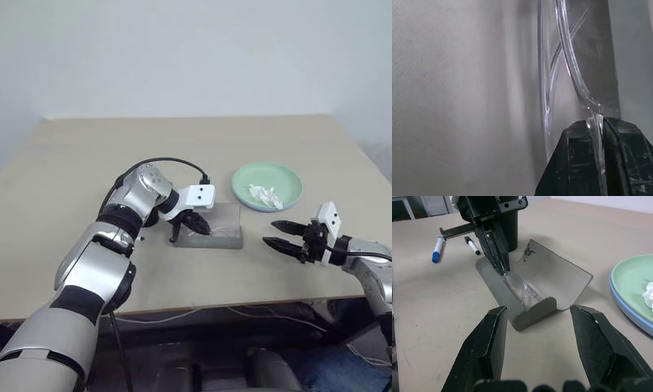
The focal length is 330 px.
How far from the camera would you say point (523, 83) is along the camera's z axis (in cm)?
13.0

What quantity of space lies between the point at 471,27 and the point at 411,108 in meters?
0.044

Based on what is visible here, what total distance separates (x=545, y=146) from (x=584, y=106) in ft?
0.070

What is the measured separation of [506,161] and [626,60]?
61 mm

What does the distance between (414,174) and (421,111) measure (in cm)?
2.3

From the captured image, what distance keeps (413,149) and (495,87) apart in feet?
0.123

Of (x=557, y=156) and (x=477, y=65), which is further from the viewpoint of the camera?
(x=477, y=65)

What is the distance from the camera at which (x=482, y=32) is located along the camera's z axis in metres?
0.141

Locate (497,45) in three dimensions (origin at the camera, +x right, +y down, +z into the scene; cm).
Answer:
(-1.0, -2.2, 13.6)

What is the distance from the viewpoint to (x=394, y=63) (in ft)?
0.403

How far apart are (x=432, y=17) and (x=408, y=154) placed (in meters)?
0.057

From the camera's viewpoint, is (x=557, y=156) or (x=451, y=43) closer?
(x=557, y=156)

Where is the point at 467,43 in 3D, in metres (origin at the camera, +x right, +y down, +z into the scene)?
(-0.022, -0.023, 0.139)

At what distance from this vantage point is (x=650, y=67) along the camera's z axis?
0.349 ft

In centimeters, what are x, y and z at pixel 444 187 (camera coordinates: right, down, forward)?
(-2.9, 3.4, 12.7)

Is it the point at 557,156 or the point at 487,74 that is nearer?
the point at 557,156

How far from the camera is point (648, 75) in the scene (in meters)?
0.105

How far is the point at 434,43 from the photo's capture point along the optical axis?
136 millimetres

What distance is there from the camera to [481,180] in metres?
0.135

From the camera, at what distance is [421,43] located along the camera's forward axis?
13.3cm

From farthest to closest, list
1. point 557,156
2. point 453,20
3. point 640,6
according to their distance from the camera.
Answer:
1. point 453,20
2. point 640,6
3. point 557,156

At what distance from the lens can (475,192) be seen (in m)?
0.134

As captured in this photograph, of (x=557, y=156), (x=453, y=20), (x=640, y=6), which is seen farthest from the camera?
(x=453, y=20)
